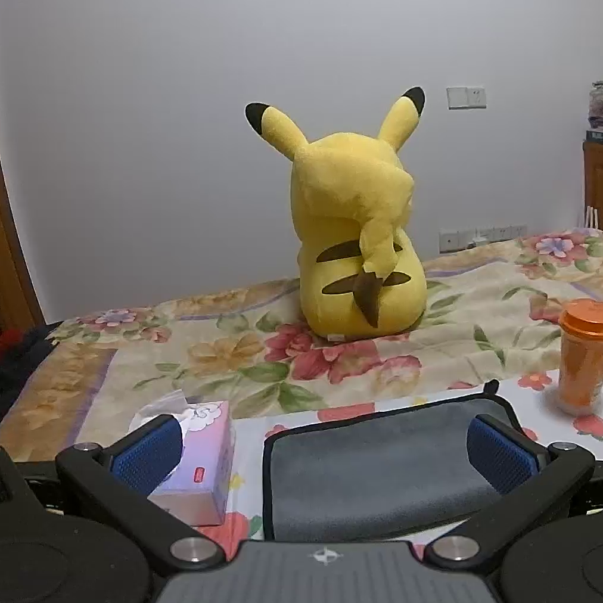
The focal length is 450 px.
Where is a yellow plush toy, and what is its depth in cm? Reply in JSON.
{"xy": [351, 189], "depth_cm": 68.5}
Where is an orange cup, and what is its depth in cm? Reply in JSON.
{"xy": [590, 324], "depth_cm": 44.3}
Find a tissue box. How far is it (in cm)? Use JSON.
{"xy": [192, 493], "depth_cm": 39.7}
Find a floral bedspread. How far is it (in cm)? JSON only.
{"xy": [242, 345], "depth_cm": 84.3}
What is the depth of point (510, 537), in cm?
6.2
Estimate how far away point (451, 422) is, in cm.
51.7
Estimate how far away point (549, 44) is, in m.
1.503
